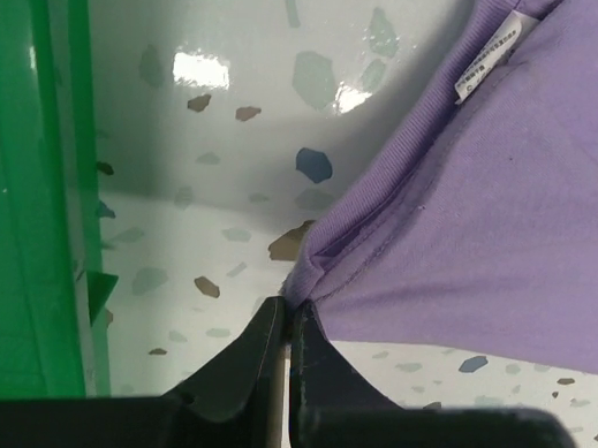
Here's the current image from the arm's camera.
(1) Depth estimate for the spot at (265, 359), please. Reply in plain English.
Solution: The distance between the lens and the spot at (265, 359) is 0.092m.
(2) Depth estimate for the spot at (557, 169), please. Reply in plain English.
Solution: The distance between the lens and the spot at (557, 169) is 0.161m.
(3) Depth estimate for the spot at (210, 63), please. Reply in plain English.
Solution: The distance between the lens and the spot at (210, 63) is 0.148m.
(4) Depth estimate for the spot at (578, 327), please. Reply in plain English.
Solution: The distance between the lens and the spot at (578, 327) is 0.206m.
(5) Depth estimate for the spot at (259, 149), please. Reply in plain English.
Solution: The distance between the lens and the spot at (259, 149) is 0.165m.
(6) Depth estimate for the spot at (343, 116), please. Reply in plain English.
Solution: The distance between the lens and the spot at (343, 116) is 0.158m.
